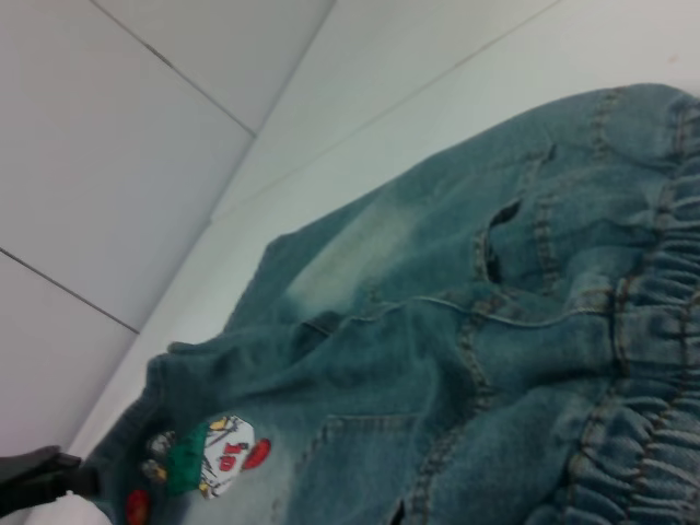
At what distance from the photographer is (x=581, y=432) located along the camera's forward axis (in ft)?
0.822

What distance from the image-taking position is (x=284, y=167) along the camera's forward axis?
0.875 meters

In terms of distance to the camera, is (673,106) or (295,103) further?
(295,103)

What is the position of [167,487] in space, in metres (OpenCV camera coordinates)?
(-0.145, 0.172, 0.516)

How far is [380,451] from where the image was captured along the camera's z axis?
0.349m

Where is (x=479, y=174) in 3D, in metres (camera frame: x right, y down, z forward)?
(0.082, -0.060, 0.443)

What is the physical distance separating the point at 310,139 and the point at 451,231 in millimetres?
474

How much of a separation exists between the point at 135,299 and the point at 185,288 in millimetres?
104

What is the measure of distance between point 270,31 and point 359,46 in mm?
285

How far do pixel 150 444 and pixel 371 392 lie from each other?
0.249 meters

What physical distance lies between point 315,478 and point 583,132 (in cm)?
24.6

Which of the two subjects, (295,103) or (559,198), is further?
(295,103)

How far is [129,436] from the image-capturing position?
535 mm

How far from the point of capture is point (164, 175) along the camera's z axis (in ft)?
3.339

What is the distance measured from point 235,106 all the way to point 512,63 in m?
0.680

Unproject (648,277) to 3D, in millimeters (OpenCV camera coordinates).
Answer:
(119, 5, 272)

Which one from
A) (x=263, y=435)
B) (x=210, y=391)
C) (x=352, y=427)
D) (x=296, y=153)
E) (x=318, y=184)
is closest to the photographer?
(x=352, y=427)

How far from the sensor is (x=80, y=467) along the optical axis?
1.726ft

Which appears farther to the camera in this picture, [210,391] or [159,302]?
[159,302]

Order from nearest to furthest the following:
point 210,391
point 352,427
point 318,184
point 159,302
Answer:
point 352,427
point 210,391
point 318,184
point 159,302

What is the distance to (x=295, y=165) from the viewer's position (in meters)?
0.838

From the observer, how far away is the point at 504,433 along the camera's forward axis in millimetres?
269

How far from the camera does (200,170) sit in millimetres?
1057
